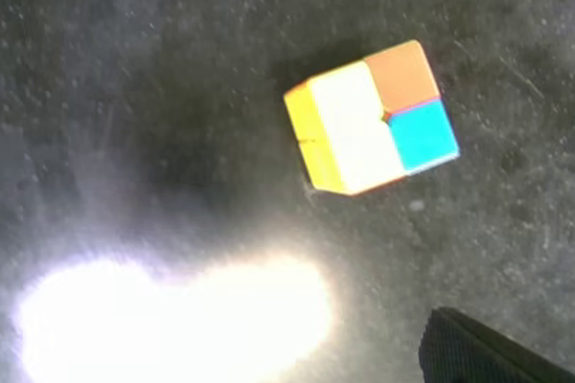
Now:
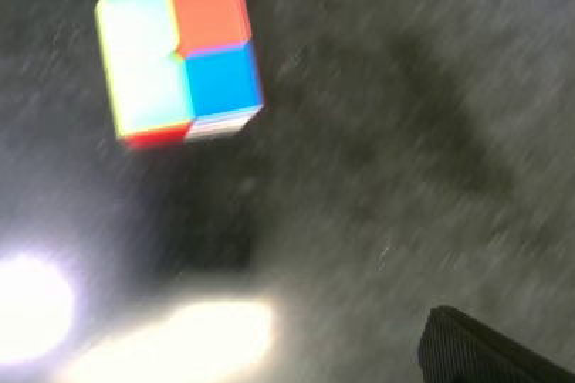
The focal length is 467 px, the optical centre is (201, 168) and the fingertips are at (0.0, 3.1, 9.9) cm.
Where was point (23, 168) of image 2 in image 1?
[223, 221]
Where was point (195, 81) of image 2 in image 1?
[401, 138]
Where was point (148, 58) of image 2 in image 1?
[360, 126]
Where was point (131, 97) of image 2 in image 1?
[351, 163]
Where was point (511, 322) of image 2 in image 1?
out of view
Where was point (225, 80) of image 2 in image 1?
[426, 133]
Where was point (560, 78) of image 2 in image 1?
out of view
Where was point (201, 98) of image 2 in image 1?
[408, 153]
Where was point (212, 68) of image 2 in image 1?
[413, 125]
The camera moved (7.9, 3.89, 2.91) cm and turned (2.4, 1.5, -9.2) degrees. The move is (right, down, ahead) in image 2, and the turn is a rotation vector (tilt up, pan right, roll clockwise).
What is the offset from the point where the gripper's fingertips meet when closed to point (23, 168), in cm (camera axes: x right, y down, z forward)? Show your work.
Same point in image 1: (223, 221)
Lens distortion: small
Corrected for the turn = (223, 221) rotated by (-2.4, -1.5, 9.2) degrees = (201, 243)
Parallax in x = 201 - 23 = 178 px
Pixels from centre = 201 - 201 = 0 px
Depth = (focal length * move right - pixels from centre * move ahead) / parallax = (467 * 7.9 - 0 * 2.91) / 178 = (3689.3 - 0) / 178 = 3689.3 / 178 = 20.7 cm
Right of the camera = (x - centre x) * depth / focal length = (23 - 201) * 20.7 / 467 = -7.9 cm
Down from the camera = (y - centre y) * depth / focal length = (168 - 168) * 20.7 / 467 = 0.0 cm
Offset = (right, down, depth) - fingertips = (-7.9, 0.0, 20.7) - (0.0, 3.1, 9.9) = (-7.9, -3.1, 10.8) cm
Would the fingertips close on that exact spot? no
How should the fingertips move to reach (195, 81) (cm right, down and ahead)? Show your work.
Same point in image 1: (401, 138)
Lens distortion: small
Corrected for the turn = (401, 138) rotated by (-2.4, -1.5, 9.2) degrees = (387, 189)
Parallax in x = 387 - 195 = 192 px
Pixels from centre = 387 - 201 = 186 px
Depth = (focal length * move right - pixels from centre * move ahead) / parallax = (467 * 7.9 - 186 * 2.91) / 192 = (3689.3 - 541.26) / 192 = 3148.04 / 192 = 16.4 cm
Right of the camera = (x - centre x) * depth / focal length = (195 - 201) * 16.4 / 467 = -0.2 cm
Down from the camera = (y - centre y) * depth / focal length = (81 - 168) * 16.4 / 467 = -3.1 cm
Offset = (right, down, depth) - fingertips = (-0.2, -3.1, 16.4) - (0.0, 3.1, 9.9) = (-0.2, -6.2, 6.5) cm
Would the fingertips close on that exact spot? no
